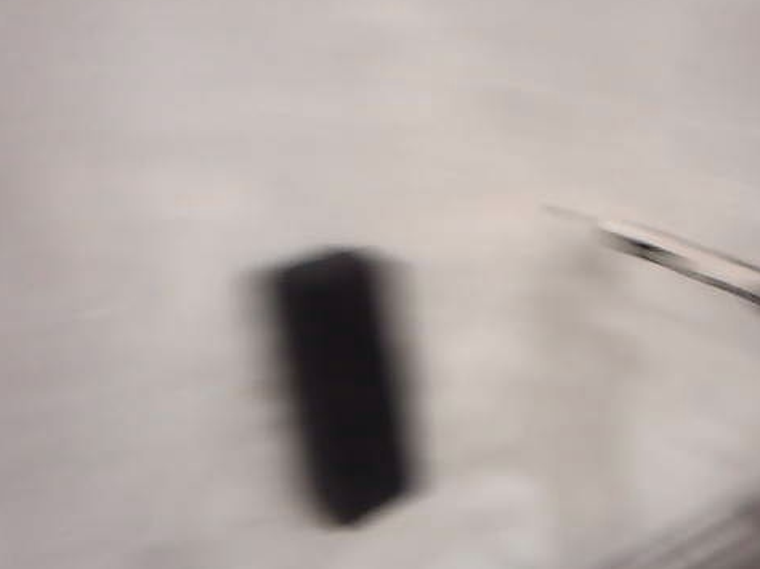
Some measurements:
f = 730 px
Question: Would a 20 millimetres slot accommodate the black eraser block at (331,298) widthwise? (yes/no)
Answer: No

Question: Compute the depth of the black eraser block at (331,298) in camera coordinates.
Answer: 290 millimetres

